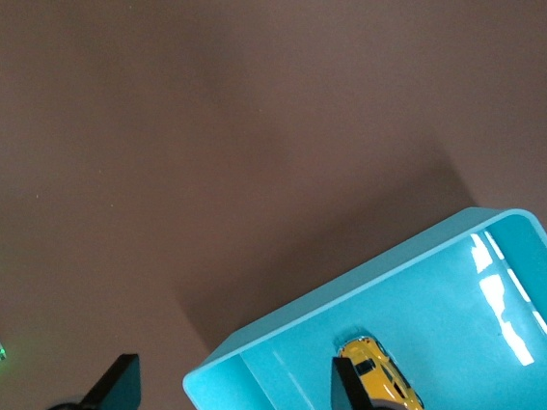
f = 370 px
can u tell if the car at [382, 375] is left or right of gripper Right
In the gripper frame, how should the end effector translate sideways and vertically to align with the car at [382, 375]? 0.129 meters to the right / 0.102 meters down
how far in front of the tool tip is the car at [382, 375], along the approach 0.186 meters
